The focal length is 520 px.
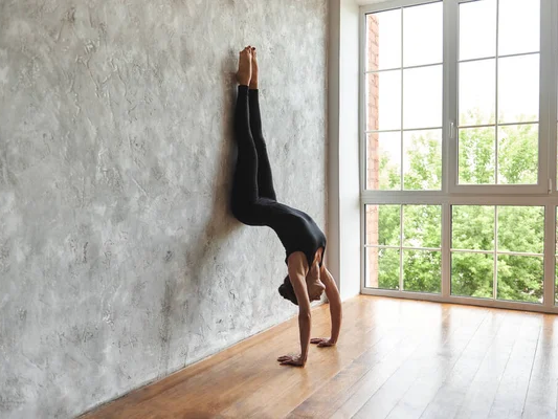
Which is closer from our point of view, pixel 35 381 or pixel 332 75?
pixel 35 381

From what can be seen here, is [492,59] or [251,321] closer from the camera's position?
[251,321]

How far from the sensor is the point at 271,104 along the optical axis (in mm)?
3695

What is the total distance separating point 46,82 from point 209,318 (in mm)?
1630

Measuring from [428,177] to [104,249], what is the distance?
3117 mm

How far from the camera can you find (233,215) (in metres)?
3.27

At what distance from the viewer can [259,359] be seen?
10.1ft

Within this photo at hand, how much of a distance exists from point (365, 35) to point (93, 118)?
3.28 m

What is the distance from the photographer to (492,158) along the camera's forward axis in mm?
4378

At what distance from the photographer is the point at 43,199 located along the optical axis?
2.10 metres

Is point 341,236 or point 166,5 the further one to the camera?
point 341,236

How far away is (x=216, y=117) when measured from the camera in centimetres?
312

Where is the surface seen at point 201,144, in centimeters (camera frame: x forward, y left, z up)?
(300, 44, 38)

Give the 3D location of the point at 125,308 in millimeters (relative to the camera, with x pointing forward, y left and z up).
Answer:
(2515, 744, -478)

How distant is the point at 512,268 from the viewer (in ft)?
14.3

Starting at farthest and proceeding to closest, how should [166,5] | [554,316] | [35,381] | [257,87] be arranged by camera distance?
[554,316] → [257,87] → [166,5] → [35,381]

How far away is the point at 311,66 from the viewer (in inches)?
167

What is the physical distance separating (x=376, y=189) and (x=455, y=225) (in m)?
0.77

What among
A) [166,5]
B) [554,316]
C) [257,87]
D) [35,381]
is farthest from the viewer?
[554,316]

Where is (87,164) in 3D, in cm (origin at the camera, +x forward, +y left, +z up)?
(229, 84, 20)

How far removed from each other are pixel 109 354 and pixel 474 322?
2668 mm

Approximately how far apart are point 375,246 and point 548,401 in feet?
8.32

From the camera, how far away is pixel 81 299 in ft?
7.50
